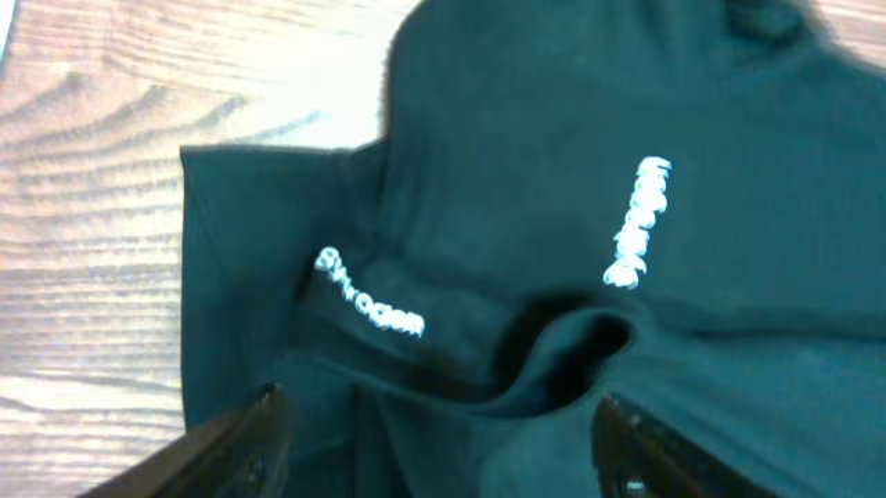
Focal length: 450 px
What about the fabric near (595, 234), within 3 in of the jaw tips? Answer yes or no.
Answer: No
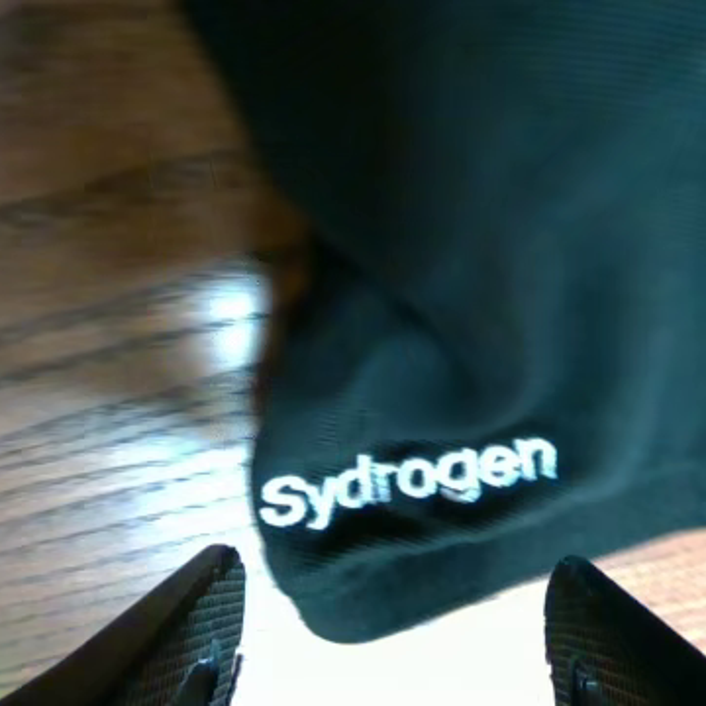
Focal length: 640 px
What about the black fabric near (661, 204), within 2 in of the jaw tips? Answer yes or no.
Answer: No
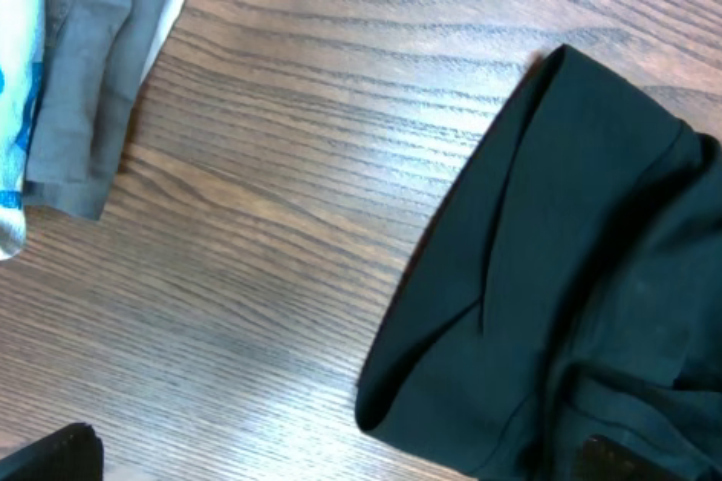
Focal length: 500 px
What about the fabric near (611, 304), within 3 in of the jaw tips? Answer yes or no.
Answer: No
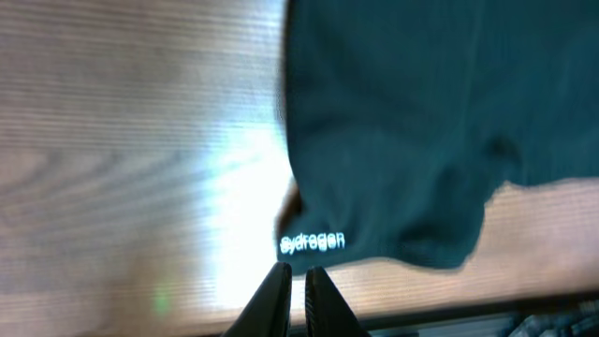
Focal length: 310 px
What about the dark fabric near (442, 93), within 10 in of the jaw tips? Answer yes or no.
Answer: Yes
